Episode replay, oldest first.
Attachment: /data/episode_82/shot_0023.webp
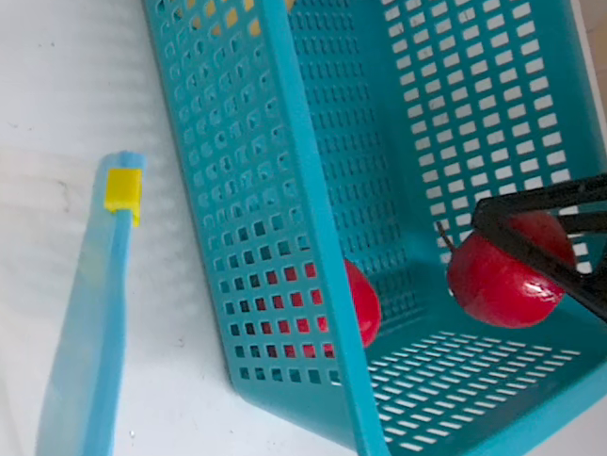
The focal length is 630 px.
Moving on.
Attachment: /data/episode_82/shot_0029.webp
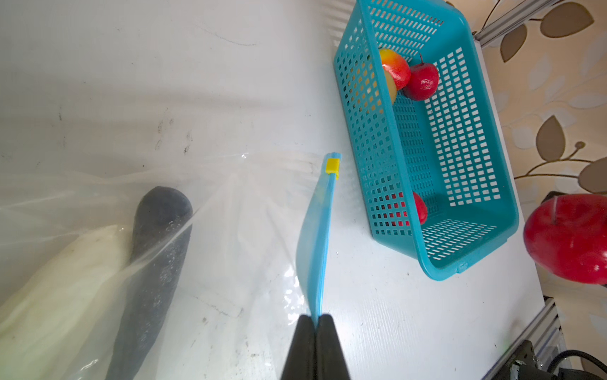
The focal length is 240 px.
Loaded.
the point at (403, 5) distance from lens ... 326 mm.
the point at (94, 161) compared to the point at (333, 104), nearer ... The point at (94, 161).
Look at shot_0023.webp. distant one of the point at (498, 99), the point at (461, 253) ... The point at (498, 99).
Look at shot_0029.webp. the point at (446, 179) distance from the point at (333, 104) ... 263 mm.
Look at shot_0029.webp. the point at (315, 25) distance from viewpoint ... 369 mm.
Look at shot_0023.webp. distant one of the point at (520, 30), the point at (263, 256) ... The point at (520, 30).
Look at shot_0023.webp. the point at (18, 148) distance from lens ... 270 mm.
